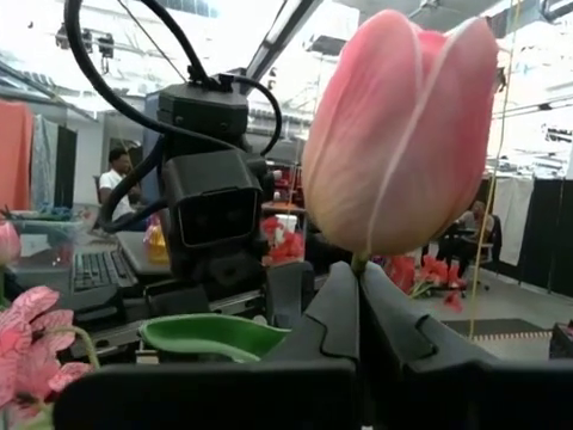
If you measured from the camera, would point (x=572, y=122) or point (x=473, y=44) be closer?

point (x=473, y=44)

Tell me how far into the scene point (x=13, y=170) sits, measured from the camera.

~176.5 inches

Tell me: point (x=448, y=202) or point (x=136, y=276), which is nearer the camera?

point (x=448, y=202)

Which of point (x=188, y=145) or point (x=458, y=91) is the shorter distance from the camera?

point (x=458, y=91)

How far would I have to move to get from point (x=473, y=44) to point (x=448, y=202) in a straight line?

~1.5 inches

